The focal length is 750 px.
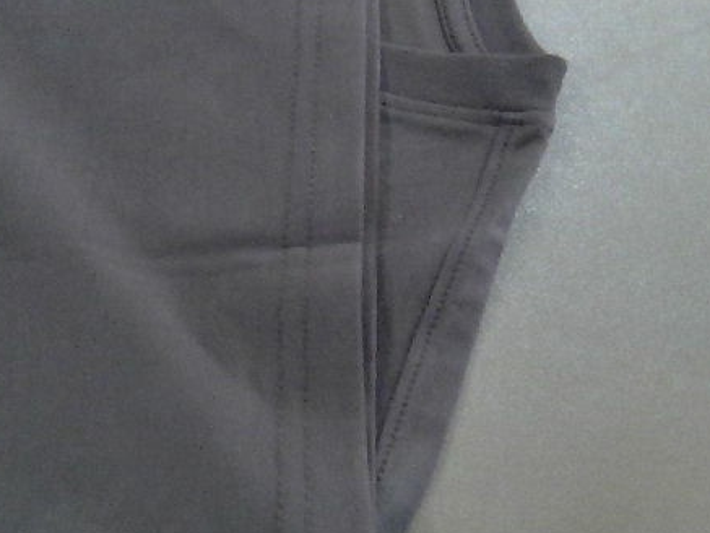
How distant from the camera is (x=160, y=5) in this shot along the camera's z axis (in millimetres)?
225

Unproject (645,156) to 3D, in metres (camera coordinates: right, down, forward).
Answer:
(0.081, -0.031, 0.215)

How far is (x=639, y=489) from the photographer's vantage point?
0.18 m

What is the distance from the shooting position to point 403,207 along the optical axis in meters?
0.20

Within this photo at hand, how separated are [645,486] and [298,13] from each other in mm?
161

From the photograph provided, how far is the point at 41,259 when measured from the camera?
0.19 meters

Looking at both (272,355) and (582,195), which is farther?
(582,195)

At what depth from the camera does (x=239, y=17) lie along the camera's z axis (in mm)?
224

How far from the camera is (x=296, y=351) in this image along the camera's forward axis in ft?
0.62

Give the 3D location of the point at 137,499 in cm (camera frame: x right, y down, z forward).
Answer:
(-5.1, 5.4, 17.2)

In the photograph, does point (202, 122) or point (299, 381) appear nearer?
point (299, 381)

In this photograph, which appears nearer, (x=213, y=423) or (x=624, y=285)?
(x=213, y=423)

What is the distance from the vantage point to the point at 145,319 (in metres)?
0.19

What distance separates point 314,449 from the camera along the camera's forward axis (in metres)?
0.18

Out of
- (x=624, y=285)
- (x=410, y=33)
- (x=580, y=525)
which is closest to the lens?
(x=580, y=525)

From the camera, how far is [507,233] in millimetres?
204

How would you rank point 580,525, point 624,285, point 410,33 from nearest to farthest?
point 580,525, point 624,285, point 410,33

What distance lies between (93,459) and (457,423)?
8.8cm

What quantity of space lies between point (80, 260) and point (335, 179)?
0.07 m

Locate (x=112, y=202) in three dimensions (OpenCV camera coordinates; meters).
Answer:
(-0.065, -0.017, 0.200)

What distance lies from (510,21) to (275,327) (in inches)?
4.63

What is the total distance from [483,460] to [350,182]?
81 mm

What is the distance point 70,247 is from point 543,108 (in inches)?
5.37
